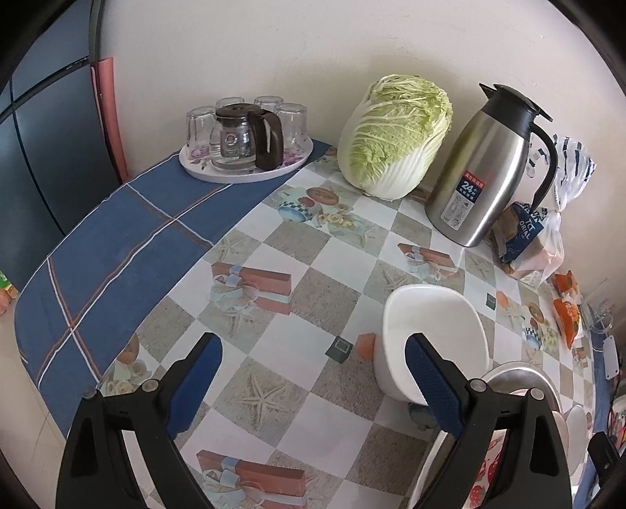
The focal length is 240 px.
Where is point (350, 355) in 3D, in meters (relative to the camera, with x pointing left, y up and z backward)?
(-0.038, -0.085, -0.222)

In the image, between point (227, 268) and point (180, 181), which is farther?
point (180, 181)

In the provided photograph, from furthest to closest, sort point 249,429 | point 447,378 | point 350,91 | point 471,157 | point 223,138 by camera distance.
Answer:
point 350,91, point 223,138, point 471,157, point 249,429, point 447,378

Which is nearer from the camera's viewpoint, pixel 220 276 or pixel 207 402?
pixel 207 402

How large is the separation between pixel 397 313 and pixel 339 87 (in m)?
0.45

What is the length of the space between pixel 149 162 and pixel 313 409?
1.21m

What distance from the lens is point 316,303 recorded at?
25.3 cm

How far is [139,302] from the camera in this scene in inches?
8.67

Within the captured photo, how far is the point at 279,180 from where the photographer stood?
0.38 m

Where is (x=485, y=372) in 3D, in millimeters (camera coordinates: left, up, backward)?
(-152, -91, -155)

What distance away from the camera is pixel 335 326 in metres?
0.24

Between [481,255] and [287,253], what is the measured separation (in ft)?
1.07

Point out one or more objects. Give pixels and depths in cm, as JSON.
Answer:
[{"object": "cabbage", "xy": [391, 137], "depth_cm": 27.5}, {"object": "steel thermos jug", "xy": [485, 172], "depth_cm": 25.9}, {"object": "small white squarish bowl", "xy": [434, 333], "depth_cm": 22.9}]

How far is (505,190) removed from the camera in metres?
0.26

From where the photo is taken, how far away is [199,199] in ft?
1.09

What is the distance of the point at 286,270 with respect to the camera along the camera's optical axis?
0.898ft

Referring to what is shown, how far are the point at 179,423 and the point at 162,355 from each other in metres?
0.17

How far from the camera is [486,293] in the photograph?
289mm
